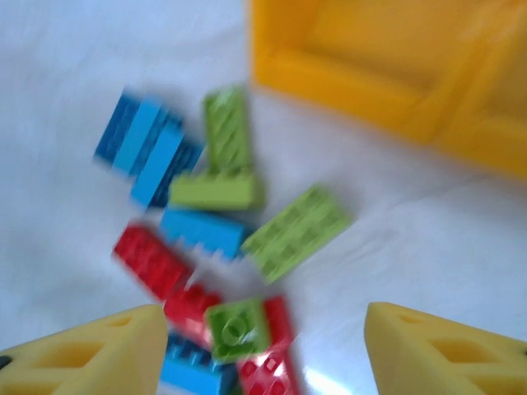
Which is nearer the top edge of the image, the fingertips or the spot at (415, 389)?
the fingertips
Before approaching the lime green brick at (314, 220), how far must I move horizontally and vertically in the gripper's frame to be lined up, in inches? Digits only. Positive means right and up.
(1.2, -1.0)
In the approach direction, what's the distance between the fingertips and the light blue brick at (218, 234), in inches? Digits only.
4.6
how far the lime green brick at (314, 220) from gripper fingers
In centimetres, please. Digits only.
11.1
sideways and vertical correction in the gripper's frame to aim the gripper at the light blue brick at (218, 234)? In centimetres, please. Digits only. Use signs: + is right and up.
(-2.9, -4.5)
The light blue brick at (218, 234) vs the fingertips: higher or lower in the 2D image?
higher
